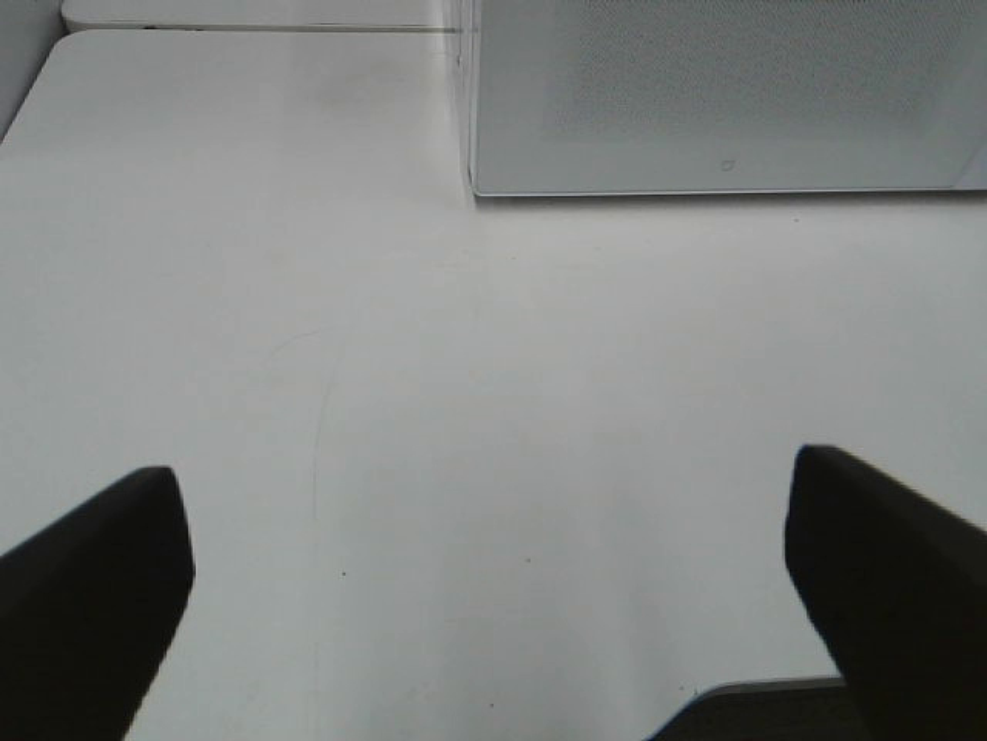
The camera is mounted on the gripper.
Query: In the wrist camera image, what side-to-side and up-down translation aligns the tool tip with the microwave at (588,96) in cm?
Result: In the plane at right angles to the fingers, the tool must move to align with the microwave at (588,96) by 6.5 centimetres to the right and 4.4 centimetres up.
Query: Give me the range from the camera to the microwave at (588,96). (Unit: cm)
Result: The range from the camera to the microwave at (588,96) is 46.8 centimetres.
